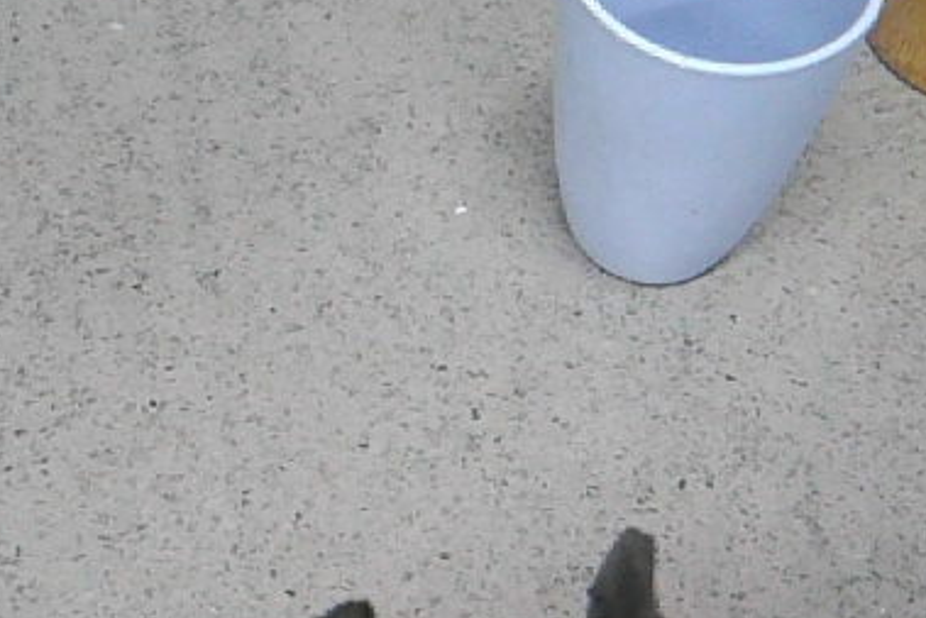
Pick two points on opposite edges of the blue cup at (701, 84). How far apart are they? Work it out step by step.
True size ~ 7.0 cm
Endpoints: (555, 84), (836, 84)
Size in pixels = 836 - 555 = 281 px
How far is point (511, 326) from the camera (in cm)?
36.0
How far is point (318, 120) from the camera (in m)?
0.39
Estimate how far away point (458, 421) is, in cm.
34.4
